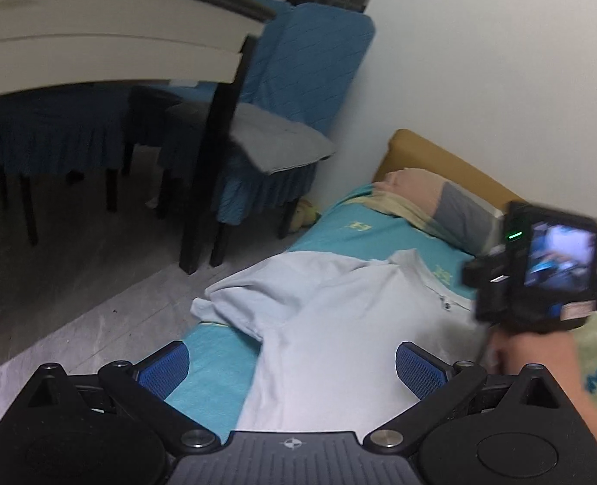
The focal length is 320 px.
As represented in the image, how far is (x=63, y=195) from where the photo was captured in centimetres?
104.9

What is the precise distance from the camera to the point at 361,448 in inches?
2.12

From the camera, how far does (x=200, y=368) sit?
0.289 metres

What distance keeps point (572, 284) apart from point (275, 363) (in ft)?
0.890

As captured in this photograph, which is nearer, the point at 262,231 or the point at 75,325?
the point at 75,325

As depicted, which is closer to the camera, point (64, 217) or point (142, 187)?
point (64, 217)

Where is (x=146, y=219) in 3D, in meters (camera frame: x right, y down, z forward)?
(-0.574, -0.095, 1.125)

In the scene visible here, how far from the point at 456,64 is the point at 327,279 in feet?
3.490

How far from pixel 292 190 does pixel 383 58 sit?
2.187 feet

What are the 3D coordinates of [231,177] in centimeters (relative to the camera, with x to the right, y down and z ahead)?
(-18.6, -18.5, 88.4)

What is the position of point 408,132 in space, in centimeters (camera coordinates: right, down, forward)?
(39.7, -40.4, 108.1)

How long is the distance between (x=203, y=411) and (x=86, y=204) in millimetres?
1149

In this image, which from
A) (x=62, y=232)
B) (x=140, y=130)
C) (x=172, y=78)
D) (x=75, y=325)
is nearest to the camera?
(x=172, y=78)

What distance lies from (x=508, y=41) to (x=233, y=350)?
52.78 inches

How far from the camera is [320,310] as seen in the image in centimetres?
38.9

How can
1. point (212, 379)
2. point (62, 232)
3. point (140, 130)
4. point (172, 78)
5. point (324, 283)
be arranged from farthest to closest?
point (140, 130) → point (62, 232) → point (172, 78) → point (324, 283) → point (212, 379)

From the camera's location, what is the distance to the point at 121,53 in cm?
38.2

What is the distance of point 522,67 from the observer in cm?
85.3

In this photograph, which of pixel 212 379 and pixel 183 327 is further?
pixel 183 327

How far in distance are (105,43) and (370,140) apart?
3.473 feet

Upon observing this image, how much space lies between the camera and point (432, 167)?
1.001m

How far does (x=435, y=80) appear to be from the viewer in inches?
40.99

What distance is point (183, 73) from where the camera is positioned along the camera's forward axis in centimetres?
52.8
